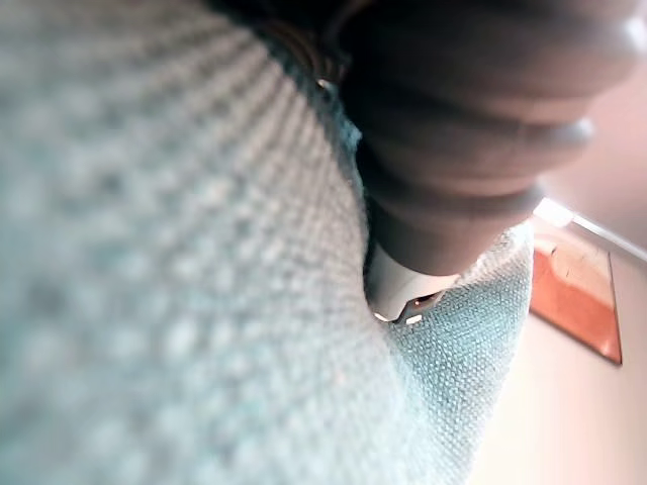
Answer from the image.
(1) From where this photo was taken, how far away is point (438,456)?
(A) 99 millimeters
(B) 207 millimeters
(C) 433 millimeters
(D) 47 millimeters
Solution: A
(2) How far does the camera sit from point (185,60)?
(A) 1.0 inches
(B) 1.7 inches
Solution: B
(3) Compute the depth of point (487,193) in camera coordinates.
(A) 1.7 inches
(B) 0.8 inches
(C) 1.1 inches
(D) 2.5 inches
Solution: D
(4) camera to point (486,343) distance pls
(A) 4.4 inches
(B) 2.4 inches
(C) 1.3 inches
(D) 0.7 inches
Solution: A
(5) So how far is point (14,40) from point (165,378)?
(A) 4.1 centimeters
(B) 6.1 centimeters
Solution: A
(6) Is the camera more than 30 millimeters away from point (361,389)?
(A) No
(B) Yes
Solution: B
